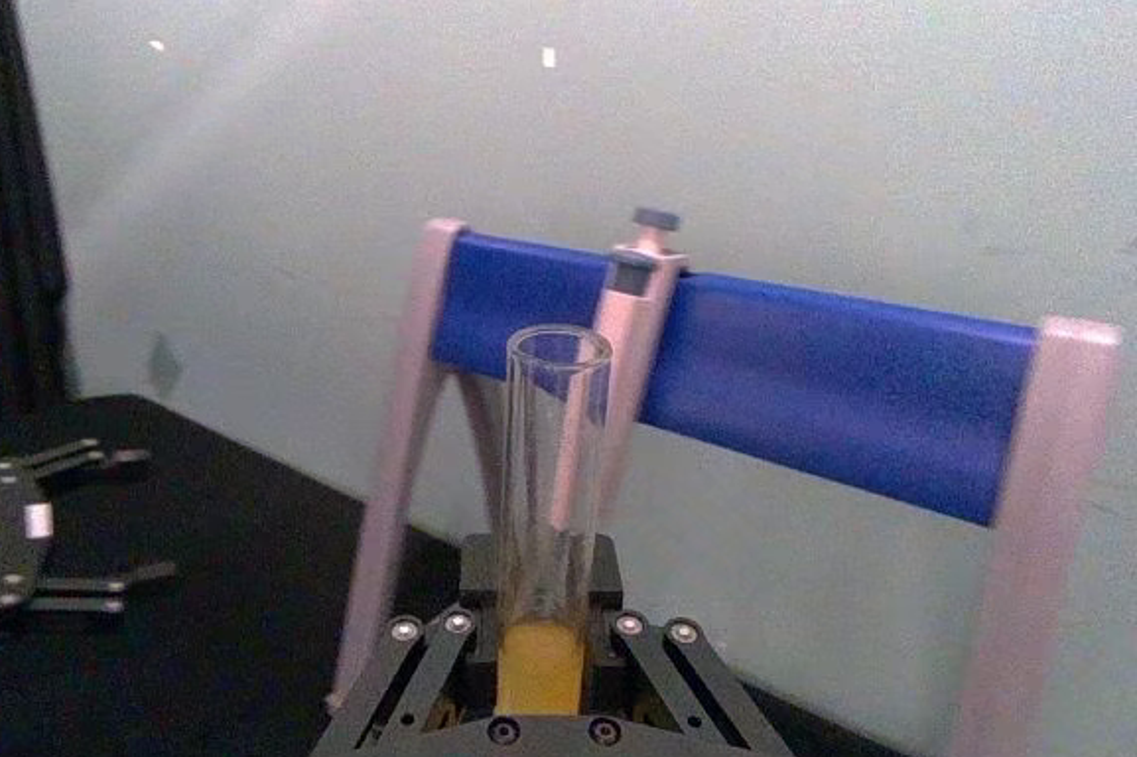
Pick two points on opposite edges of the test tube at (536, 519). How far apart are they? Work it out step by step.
Physical size ≈ 1.6 cm
Edges: (502, 517), (594, 523)
Size in the image = √((594 - 502)² + (523 - 517)²) = 92 px
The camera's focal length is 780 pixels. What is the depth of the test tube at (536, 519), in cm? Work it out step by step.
Depth = focal length · physical size / size in the image = 780 · 1.6 / 92 = 13.6 cm
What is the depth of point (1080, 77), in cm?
31.6
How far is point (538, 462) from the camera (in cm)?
12.4
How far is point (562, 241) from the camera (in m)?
0.49
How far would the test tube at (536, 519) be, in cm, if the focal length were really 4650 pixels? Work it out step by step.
Depth = focal length · physical size / size in the image = 4650 · 1.6 / 92 = 80.9 cm
